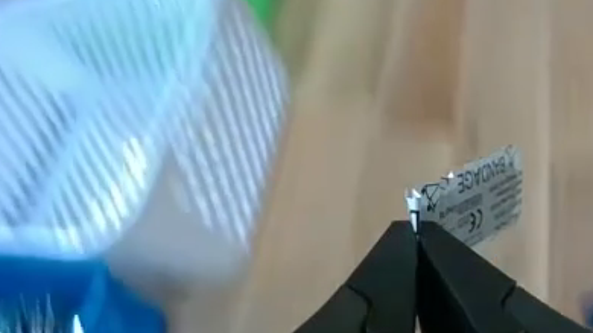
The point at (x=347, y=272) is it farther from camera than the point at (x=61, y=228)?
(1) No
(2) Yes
(1)
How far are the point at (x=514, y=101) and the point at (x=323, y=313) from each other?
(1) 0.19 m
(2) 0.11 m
(1)
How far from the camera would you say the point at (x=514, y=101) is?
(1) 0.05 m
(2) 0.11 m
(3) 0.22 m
(3)
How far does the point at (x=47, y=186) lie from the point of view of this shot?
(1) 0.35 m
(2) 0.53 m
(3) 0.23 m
(1)
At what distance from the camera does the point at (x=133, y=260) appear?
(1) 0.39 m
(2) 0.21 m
(2)
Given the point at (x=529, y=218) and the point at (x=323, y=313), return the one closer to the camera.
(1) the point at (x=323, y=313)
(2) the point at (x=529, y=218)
(1)
